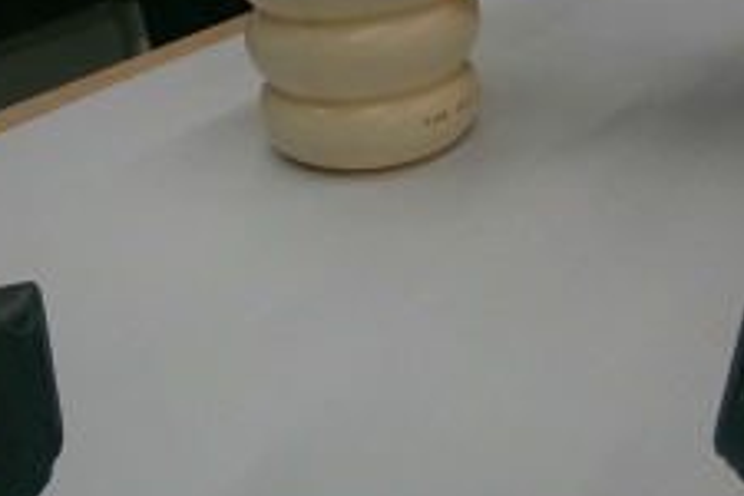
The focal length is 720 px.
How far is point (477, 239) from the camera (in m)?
0.273
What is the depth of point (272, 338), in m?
0.240
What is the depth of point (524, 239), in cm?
26.9
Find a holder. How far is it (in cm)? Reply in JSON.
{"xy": [365, 57], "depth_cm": 28.4}
